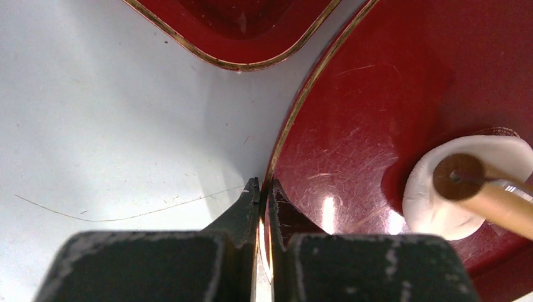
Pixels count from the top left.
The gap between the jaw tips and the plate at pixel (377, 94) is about 7.6 cm.
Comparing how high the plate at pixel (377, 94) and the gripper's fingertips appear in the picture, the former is higher.
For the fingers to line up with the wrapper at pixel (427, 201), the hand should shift 10.0 cm right.
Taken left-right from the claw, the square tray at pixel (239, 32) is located 1.1 cm left.
